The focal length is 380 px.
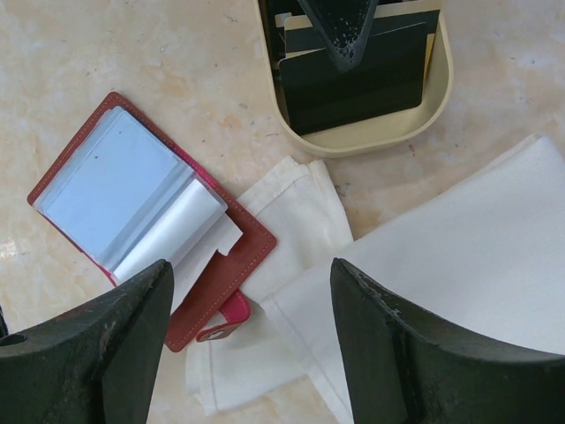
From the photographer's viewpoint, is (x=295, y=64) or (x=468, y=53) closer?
(x=295, y=64)

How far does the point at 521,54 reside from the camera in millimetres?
255

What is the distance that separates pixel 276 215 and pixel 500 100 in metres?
0.164

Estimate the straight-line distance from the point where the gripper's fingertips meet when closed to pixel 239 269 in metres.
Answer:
0.100

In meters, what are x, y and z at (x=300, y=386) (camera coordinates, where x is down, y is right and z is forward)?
(0.121, 0.012, 0.264)

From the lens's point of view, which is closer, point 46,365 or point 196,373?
point 46,365

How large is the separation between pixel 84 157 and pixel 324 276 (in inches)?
7.19

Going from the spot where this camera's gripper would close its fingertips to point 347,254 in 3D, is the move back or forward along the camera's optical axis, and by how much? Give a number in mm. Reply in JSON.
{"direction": "forward", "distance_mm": 81}

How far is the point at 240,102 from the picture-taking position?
10.34 inches

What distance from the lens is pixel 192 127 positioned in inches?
10.40

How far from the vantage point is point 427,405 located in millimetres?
67

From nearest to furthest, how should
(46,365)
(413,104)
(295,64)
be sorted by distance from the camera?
(46,365) → (295,64) → (413,104)

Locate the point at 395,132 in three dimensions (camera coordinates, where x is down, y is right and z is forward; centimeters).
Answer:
(-5.2, 7.4, 25.6)

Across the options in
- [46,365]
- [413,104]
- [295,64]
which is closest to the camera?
[46,365]

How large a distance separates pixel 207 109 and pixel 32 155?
5.35 inches

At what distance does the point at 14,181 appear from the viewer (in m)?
0.271

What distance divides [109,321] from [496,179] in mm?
218

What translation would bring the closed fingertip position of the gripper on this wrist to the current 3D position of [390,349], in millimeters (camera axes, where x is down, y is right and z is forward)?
(9, 36, -63)

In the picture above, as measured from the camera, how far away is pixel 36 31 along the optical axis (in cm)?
26.8

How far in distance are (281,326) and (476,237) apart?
125mm

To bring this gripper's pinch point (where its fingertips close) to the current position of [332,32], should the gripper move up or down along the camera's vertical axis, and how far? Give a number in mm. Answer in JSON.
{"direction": "up", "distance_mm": 113}

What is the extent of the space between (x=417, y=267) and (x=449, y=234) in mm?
27

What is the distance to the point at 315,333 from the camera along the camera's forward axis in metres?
0.227

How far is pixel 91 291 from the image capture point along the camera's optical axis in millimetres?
270

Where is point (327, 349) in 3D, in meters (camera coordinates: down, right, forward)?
(0.083, 0.026, 0.231)

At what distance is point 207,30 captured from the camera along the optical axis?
263mm
